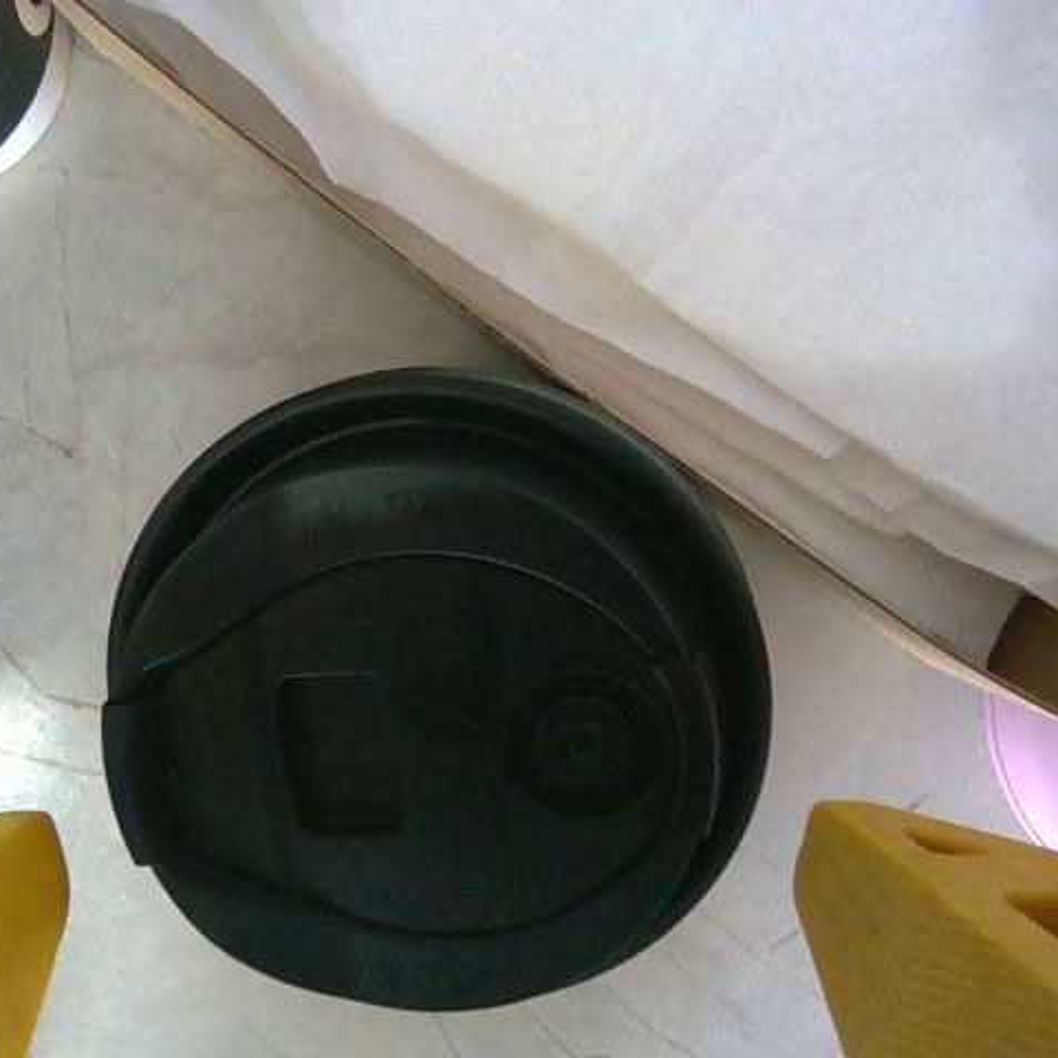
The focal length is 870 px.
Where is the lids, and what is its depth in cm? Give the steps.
Position in the image: (426, 937)
Endpoints: (414, 1010), (463, 373)
Span in the image = sqrt((463 - 414)^2 + (1010 - 373)^2) = 639 px
Real span: about 8.1 cm
Depth = focal length * real span / span in the image = 870 * 8.1 / 639 = 11.0 cm
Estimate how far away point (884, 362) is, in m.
0.14
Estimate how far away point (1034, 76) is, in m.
0.13
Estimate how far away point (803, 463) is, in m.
0.14
